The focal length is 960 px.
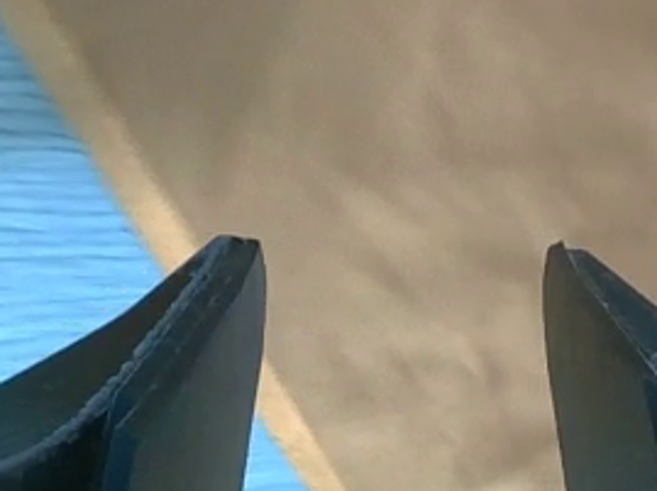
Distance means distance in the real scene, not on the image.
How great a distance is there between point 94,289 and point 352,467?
0.09 metres

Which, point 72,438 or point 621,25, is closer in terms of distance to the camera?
point 72,438

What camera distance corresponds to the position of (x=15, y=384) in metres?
0.09

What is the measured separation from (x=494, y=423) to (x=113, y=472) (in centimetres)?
19.1

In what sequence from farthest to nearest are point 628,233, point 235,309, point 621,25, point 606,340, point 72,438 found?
point 628,233
point 621,25
point 235,309
point 606,340
point 72,438

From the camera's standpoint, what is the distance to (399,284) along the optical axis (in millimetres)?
221

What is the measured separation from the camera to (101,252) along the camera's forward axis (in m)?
0.19

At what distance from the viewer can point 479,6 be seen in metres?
0.19

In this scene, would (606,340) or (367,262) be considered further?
(367,262)

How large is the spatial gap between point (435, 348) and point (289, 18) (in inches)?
3.73

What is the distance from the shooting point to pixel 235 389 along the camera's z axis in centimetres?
12.9

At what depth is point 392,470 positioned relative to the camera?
25.1cm

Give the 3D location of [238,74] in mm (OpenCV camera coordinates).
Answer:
(-17, -32, 180)

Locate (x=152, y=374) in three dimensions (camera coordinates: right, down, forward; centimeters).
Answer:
(-1.6, 1.2, 9.4)

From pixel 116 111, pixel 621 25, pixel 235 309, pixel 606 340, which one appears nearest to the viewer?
pixel 606 340

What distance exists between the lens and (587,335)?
111mm

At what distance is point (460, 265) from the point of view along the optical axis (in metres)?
0.23

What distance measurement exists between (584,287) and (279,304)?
0.10 metres

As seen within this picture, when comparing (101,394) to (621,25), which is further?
(621,25)

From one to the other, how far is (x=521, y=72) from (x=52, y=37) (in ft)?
0.32

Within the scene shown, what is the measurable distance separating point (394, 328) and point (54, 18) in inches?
4.19

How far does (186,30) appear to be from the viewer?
0.563ft

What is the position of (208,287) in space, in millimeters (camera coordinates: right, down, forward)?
(-15, 5, 122)
